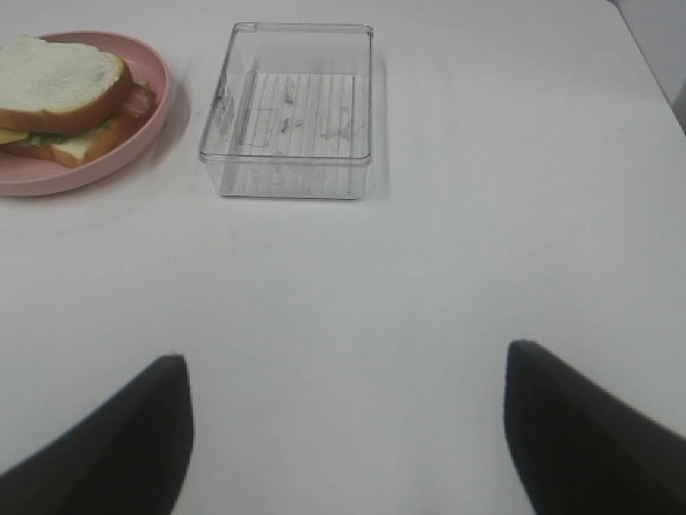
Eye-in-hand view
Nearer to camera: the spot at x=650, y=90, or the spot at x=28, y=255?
the spot at x=28, y=255
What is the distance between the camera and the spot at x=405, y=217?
about 46.5 cm
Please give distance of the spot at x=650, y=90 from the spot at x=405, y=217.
about 29.2 cm
